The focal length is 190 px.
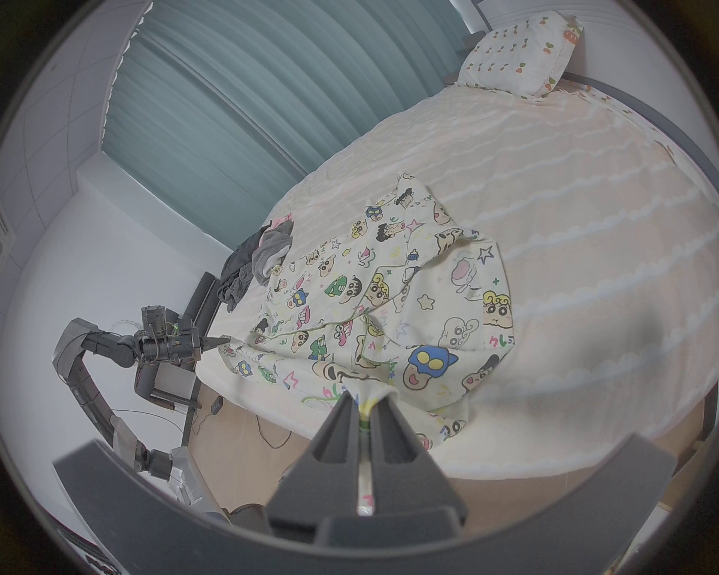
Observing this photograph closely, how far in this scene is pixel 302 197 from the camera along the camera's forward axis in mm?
1007

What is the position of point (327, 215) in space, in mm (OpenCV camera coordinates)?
(-104, -236, 605)

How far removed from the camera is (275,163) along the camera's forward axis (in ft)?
4.750

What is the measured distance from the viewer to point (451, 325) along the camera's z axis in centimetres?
20.4

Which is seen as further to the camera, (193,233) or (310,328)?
(193,233)

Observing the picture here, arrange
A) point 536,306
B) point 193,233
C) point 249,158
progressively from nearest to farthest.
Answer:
1. point 536,306
2. point 249,158
3. point 193,233

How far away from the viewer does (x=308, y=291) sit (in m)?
0.434

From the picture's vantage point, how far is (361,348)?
0.249m

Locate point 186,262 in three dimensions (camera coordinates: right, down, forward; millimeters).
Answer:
(-2166, -318, 1920)

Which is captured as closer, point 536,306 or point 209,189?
point 536,306

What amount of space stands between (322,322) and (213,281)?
258.4 centimetres

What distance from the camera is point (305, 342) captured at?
0.338m

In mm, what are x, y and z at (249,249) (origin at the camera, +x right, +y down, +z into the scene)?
(-534, -187, 857)

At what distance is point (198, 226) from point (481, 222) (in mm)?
2958

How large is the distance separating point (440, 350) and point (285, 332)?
314mm

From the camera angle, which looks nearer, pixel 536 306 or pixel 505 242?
pixel 536 306

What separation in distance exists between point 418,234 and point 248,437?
1.436 m

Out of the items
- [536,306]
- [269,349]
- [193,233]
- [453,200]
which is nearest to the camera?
[536,306]

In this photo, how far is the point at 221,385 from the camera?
52.5cm

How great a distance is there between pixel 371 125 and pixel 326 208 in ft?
3.660

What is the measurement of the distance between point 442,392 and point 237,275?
962 mm

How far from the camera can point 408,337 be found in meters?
0.218

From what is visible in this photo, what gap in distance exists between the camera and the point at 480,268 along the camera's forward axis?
0.699 feet
